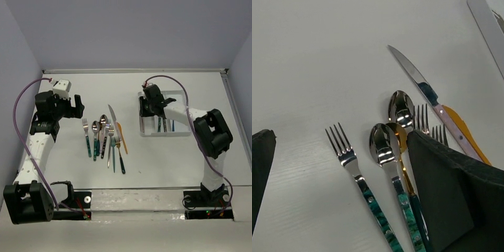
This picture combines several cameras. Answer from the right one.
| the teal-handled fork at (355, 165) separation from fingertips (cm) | 19.4 |
